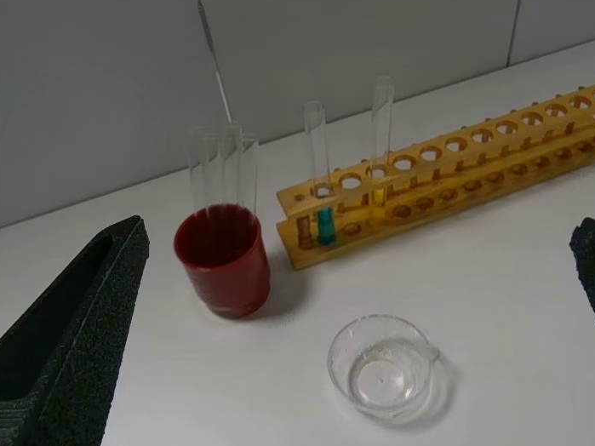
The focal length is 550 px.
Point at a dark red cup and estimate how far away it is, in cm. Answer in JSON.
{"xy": [216, 242], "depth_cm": 54.7}
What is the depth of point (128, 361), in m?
0.524
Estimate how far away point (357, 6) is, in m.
0.628
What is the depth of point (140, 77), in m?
0.606
